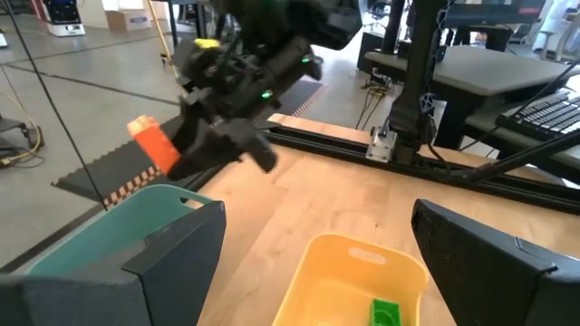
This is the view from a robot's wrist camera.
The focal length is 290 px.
The photo shows the yellow bin at (353,272), relative to the teal bin at (156,206), on the right.
Looking at the image, the teal bin at (156,206) is positioned relative to the yellow bin at (353,272) in this vertical direction: up.
